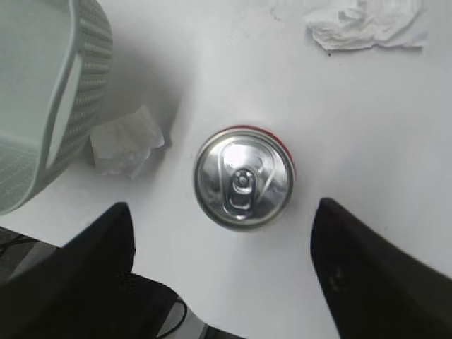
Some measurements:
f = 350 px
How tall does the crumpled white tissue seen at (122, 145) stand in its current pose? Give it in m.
0.026 m
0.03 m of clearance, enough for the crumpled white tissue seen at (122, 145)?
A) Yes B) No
B
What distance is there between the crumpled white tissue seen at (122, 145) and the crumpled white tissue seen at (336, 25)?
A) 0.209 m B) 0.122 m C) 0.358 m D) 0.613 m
A
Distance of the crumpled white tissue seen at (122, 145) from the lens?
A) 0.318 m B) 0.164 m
A
